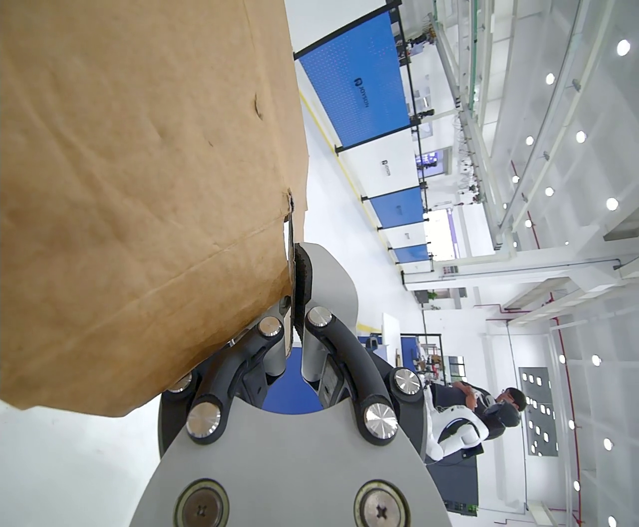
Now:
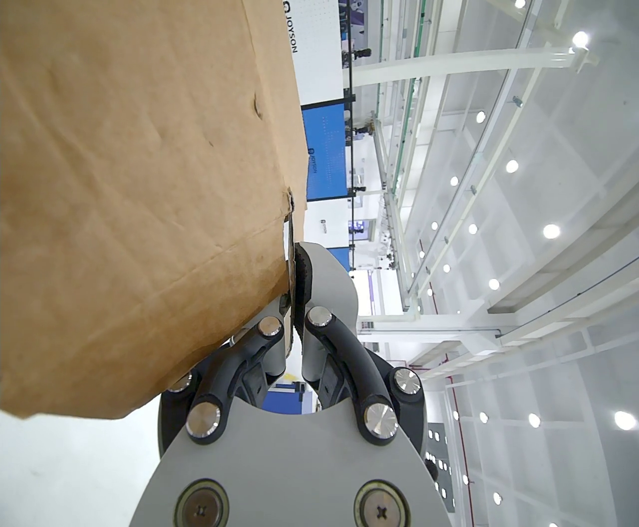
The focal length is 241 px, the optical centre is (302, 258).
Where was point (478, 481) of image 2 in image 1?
[586, 426]
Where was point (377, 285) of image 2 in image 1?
[460, 224]
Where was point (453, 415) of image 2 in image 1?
[558, 359]
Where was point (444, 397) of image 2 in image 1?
[547, 340]
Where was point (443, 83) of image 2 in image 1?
out of view
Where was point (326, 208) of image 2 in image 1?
[386, 146]
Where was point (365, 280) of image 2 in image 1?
[444, 220]
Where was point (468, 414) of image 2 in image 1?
[576, 357]
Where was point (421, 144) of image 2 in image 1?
[500, 40]
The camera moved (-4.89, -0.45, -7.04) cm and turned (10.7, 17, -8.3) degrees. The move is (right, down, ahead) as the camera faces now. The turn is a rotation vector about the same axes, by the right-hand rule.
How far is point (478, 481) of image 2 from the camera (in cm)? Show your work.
Match in image 1: (586, 426)
Lens distortion: too large to triangulate
Depth by eye: about 528.6 cm
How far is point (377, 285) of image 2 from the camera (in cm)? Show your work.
Match in image 1: (460, 224)
Lens distortion: too large to triangulate
Depth by eye: about 677.9 cm
